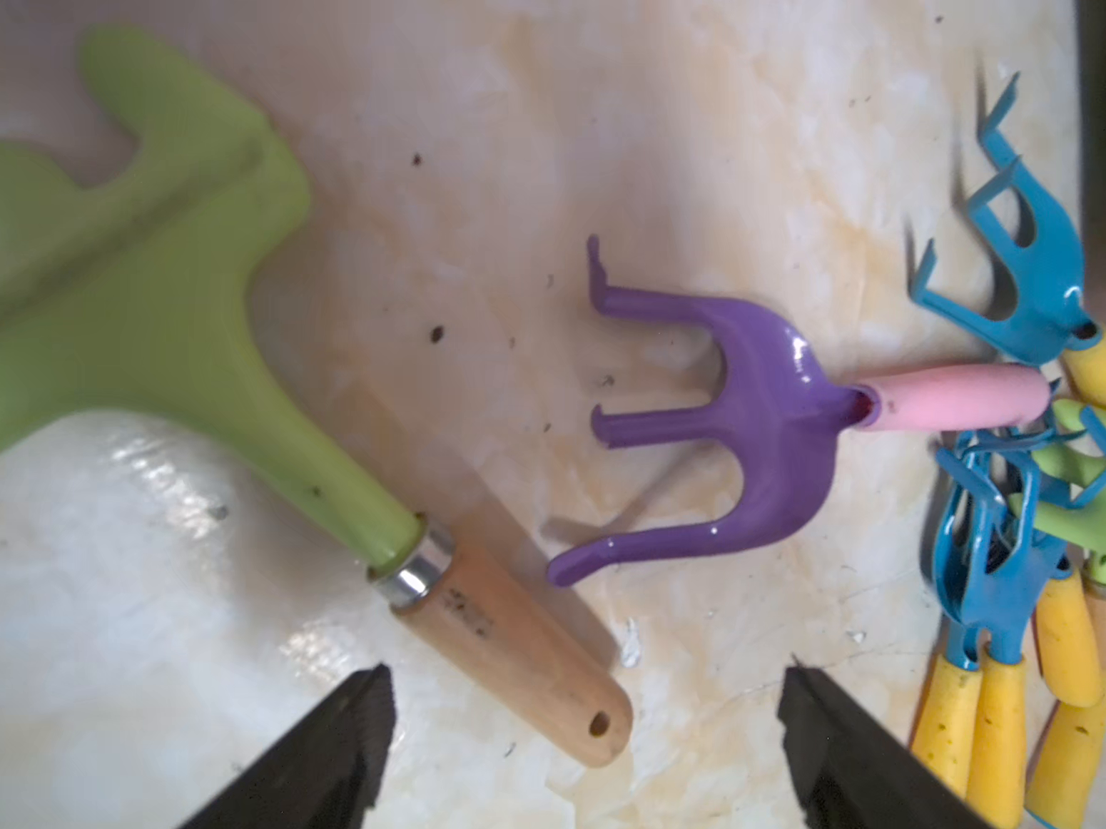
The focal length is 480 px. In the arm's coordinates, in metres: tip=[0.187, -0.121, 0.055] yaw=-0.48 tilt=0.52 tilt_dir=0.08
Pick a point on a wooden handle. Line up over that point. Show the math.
Wooden handle: pixel (521, 651)
Where the gripper would land: (535, 618)
Gap right in the picture ≈ -0.005 m
Gap up in the picture ≈ -0.006 m
Picture right, in the arm's axes = (cos(yaw), sin(yaw)) = (cos(-0.48), sin(-0.48)) = (0.887, -0.462)
Picture up, in the arm's axes = (-sin(yaw), cos(yaw)) = (0.462, 0.887)
Move = gap right · picture right + gap up · picture up = -0.005 · (0.887, -0.462) + (-0.006) · (0.462, 0.887) = (-0.007, -0.003) m
Target = tip + move = (0.187, -0.121) + (-0.007, -0.003) = (0.180, -0.124) m
Length of the move = √((-0.007)² + (-0.003)²) = 0.008 m
Lined up before the move (within 0.02 m)? 0.008 < 0.02, so yes
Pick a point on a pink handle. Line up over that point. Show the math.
Pink handle: pixel (955, 399)
Where the gripper would land: (535, 618)
Gap right in the picture ≈ 0.163 m
Gap up in the picture ≈ 0.040 m
Picture right, in the arm's axes = (cos(yaw), sin(yaw)) = (cos(-0.48), sin(-0.48)) = (0.887, -0.462)
Picture up, in the arm's axes = (-sin(yaw), cos(yaw)) = (0.462, 0.887)
Move = gap right · picture right + gap up · picture up = 0.163 · (0.887, -0.462) + 0.040 · (0.462, 0.887) = (0.163, -0.040) m
Target = tip + move = (0.187, -0.121) + (0.163, -0.040) = (0.350, -0.161) m
Length of the move = √(0.163² + (-0.040)²) = 0.168 m
Lined up before the move (within 0.02 m)? 0.168 ≥ 0.02, so no
